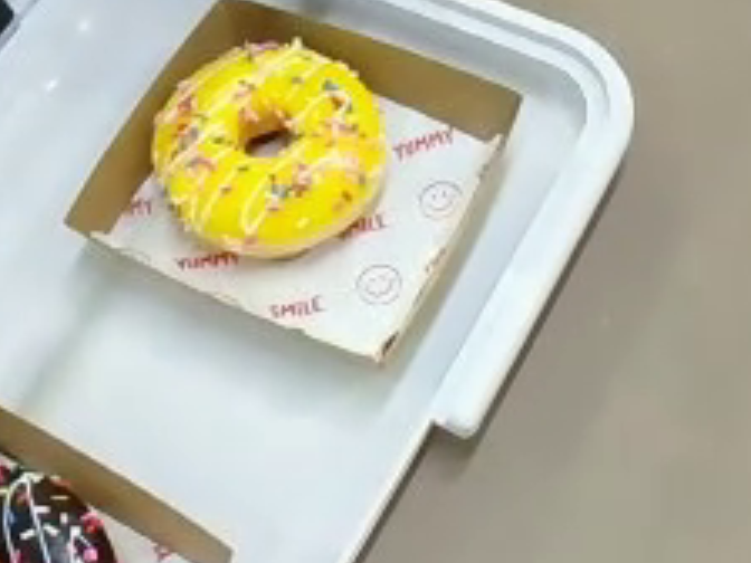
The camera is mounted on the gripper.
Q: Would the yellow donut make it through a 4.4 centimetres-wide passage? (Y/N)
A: N
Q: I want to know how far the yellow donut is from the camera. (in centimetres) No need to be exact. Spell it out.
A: forty-six centimetres
